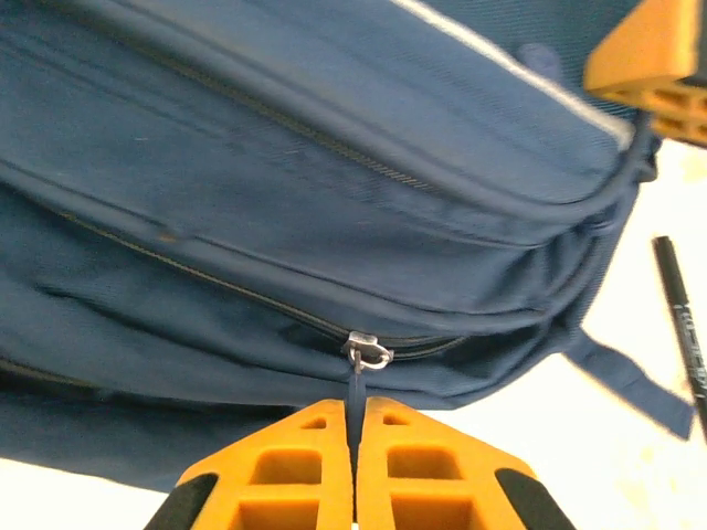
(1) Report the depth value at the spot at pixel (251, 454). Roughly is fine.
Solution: 69 millimetres
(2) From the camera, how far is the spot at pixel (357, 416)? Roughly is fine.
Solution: 82 millimetres
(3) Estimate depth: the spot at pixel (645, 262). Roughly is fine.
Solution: 286 millimetres
